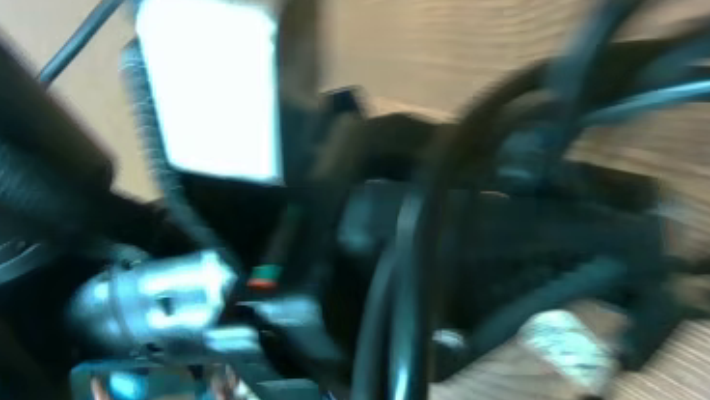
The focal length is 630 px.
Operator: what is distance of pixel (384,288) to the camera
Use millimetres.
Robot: 85 millimetres
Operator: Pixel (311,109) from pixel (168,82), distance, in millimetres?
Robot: 38 millimetres
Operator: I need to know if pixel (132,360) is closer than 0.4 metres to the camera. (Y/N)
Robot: Y
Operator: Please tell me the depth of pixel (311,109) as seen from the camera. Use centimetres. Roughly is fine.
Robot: 16 centimetres
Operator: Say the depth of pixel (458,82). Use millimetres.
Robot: 531 millimetres
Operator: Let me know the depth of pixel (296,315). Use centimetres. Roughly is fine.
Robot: 14 centimetres
